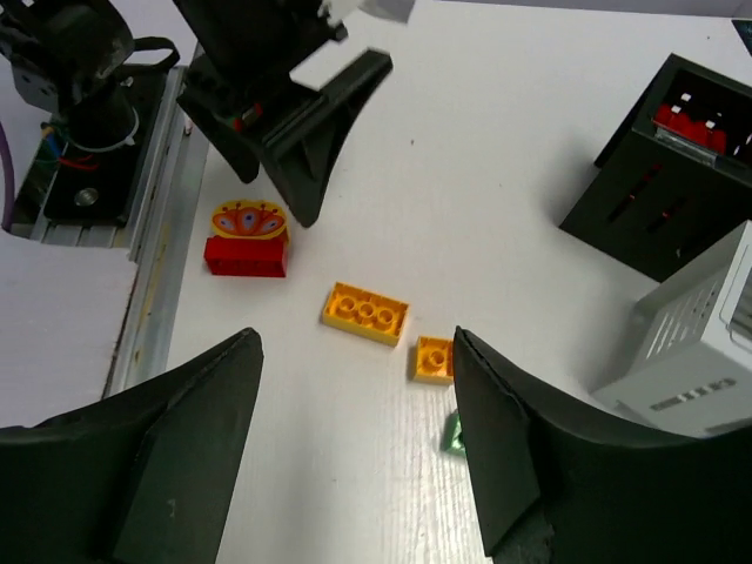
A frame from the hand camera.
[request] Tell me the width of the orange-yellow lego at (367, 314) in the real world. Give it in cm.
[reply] Around 3.6 cm.
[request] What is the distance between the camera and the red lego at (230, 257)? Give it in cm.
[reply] Around 37.2 cm.
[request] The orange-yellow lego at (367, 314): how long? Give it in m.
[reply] Around 0.065 m.
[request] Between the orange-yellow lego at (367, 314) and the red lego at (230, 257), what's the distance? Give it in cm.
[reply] Around 11.9 cm.
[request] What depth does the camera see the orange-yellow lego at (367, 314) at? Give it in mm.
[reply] Around 380 mm.
